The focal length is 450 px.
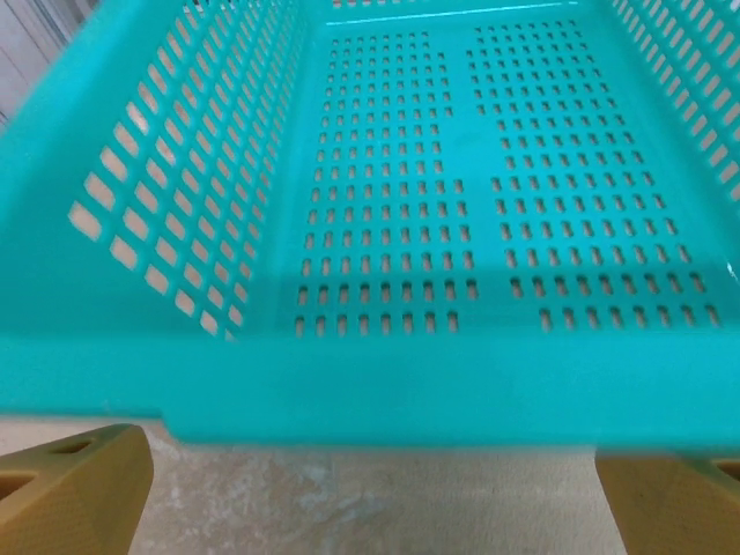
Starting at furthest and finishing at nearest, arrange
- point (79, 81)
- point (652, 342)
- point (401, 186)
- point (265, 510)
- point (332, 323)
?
point (401, 186) → point (332, 323) → point (265, 510) → point (79, 81) → point (652, 342)

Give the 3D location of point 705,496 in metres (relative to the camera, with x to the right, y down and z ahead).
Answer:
(0.050, 0.032, 0.065)

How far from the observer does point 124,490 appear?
8.6 centimetres

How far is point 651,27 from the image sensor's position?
0.777 feet

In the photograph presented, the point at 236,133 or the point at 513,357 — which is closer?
the point at 513,357

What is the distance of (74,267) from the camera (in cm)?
10.7

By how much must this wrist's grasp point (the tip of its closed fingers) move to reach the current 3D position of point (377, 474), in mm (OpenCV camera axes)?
(3, 34, 59)

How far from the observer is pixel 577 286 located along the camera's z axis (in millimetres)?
180

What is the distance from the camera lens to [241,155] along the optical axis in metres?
0.197

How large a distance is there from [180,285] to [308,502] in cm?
8.3

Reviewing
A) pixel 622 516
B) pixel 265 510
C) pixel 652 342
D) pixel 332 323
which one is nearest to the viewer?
pixel 652 342

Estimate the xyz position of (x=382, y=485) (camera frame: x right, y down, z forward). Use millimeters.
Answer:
(6, 71, 151)

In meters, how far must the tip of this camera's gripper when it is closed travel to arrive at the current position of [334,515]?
0.070

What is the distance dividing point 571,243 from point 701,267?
0.049 m

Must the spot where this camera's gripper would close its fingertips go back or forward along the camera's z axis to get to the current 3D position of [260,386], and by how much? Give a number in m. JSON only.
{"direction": "back", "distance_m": 0.030}

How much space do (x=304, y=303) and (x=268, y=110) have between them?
0.108 m

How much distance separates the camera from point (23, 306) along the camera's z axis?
91mm

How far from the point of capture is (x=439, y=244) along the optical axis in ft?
0.655

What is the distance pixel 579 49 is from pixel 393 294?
208 millimetres

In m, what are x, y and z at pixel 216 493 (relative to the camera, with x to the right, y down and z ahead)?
(-0.051, 0.075, 0.155)

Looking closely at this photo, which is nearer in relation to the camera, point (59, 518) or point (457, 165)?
point (59, 518)

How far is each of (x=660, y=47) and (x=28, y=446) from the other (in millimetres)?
340

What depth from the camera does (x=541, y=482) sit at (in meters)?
0.146

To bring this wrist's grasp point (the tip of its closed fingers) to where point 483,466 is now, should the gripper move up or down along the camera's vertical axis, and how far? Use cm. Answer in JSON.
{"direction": "down", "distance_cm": 3.0}

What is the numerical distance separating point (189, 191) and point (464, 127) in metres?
0.152

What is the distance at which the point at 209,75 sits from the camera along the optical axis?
18.4 centimetres

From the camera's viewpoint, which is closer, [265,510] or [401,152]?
[265,510]
